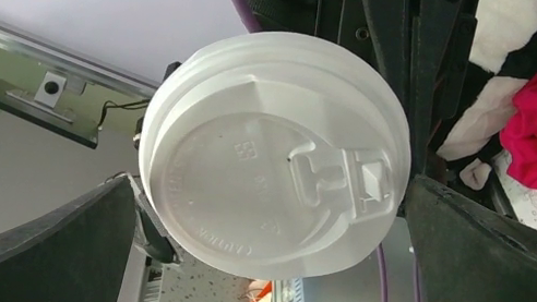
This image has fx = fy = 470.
**Question:** Does the white plastic lid surpass 13 cm in width? Answer yes or no.
**Answer:** No.

**Question:** Camera distance of the white plastic lid? Answer in a sentence.
**Answer:** I'd estimate 13.3 cm.

